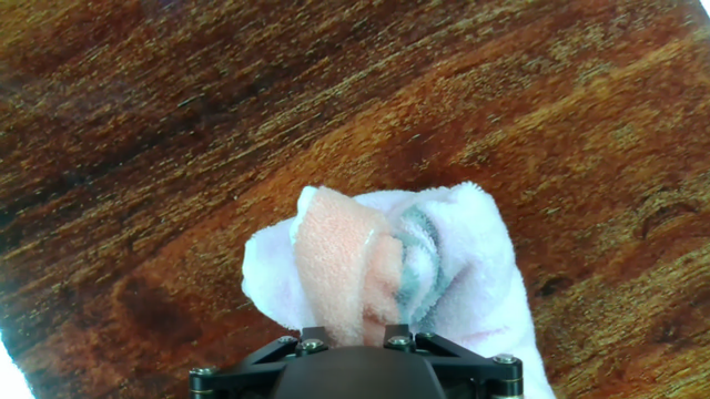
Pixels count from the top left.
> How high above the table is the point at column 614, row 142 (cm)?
0.0
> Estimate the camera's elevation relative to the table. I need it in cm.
29.1
